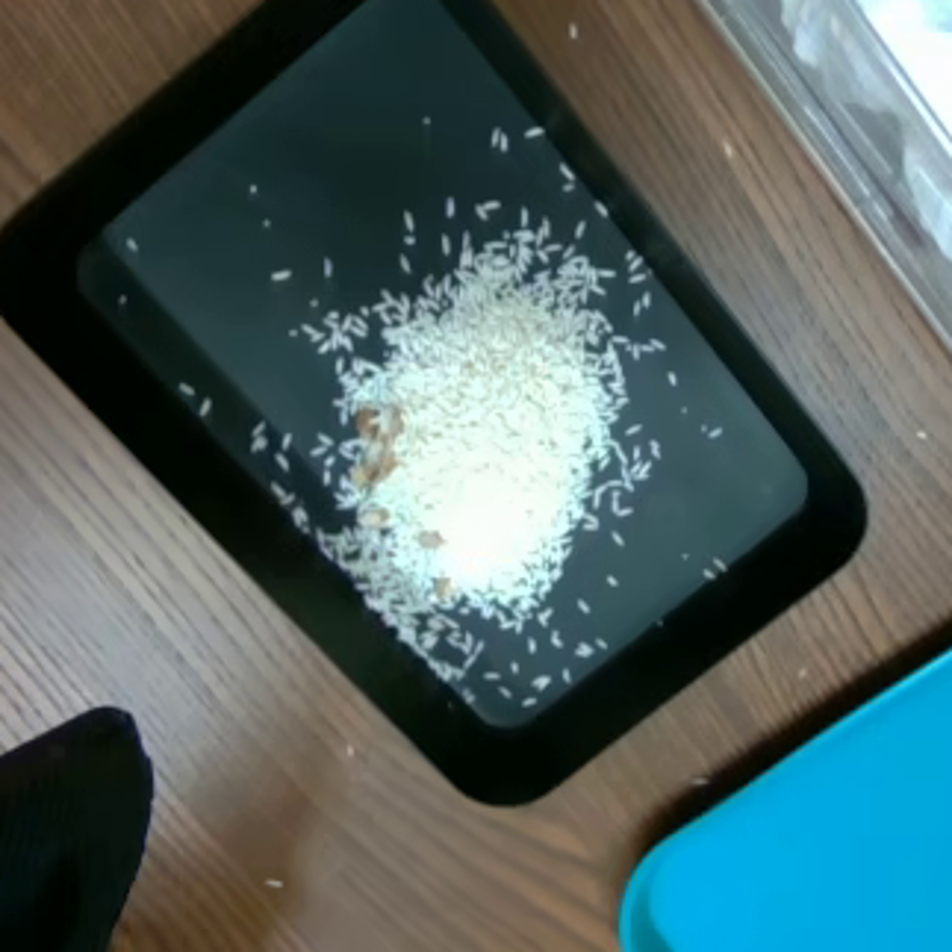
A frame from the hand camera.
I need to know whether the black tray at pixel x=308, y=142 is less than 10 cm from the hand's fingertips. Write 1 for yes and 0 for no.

0

